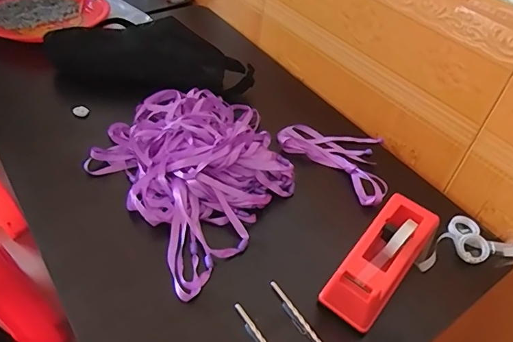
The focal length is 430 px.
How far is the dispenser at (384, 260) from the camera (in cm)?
48.7
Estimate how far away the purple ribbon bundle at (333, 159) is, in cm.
63.8
